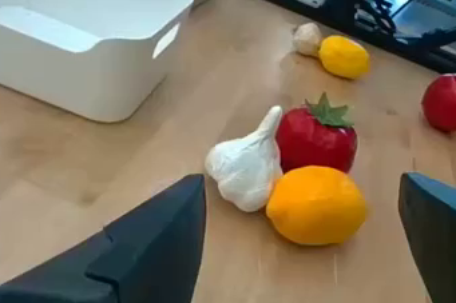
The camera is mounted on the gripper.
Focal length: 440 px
[request] Would a block dropped immediately to the image-left of the yellow lemon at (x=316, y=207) crowd the space between the yellow lemon and the tomato at (x=452, y=100)?
A. no
B. yes
[reply] A
[request] To wedge a folded napkin into the gap between the garlic bulb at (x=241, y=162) and the tomato at (x=452, y=100), which side of the garlic bulb should it go against, from the camera's view: left or right?
A. left
B. right
[reply] B
[request] After turning this image a quarter turn clockwise, is the garlic bulb below or above the yellow lemon?
A. above
B. below
[reply] A
[request] Someone ordered these by distance from the lens, farthest first: the tomato at (x=452, y=100), then the garlic bulb. Is that wrong or correct?
A. wrong
B. correct
[reply] B
